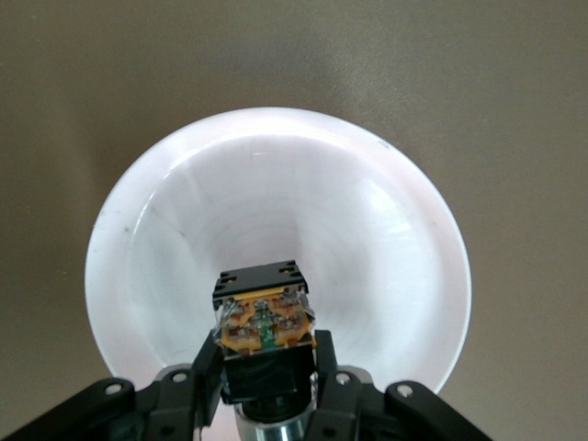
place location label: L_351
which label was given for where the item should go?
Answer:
the item should go to L_351.
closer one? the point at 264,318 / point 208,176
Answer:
The point at 264,318 is closer.
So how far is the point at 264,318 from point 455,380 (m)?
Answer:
My estimate is 0.134 m.
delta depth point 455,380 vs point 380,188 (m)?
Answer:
I'd say 0.031 m.
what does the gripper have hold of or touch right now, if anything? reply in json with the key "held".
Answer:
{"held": "small black part with a clear section showing orange and green inside"}
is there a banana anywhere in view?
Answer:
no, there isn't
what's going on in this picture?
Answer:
a black gripper is holding a small black part with a clear section showing orange and green bits inside, above a round white dish on a plain brownish surface.
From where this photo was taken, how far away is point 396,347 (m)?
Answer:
Its depth is about 0.188 m.
